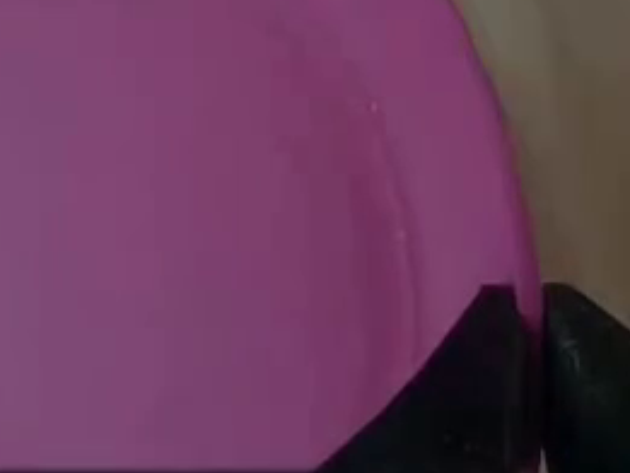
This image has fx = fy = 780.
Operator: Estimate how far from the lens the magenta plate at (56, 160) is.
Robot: 16.7 centimeters.
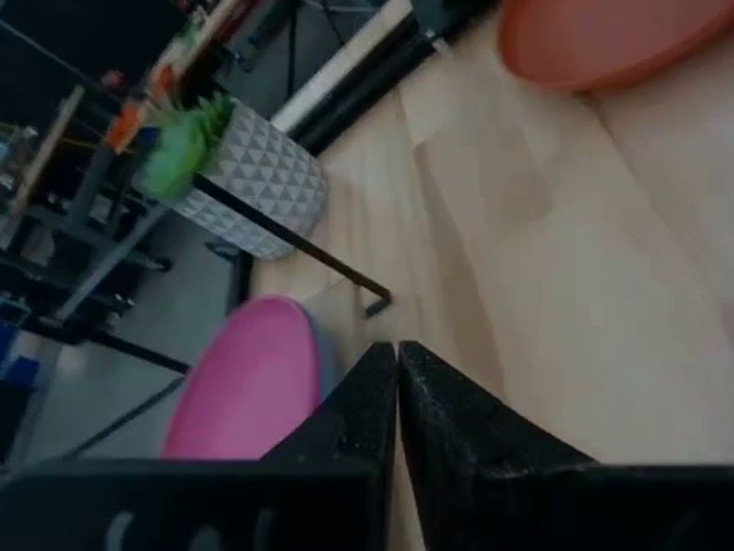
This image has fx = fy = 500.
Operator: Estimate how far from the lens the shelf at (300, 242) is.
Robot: 32.7 centimeters.
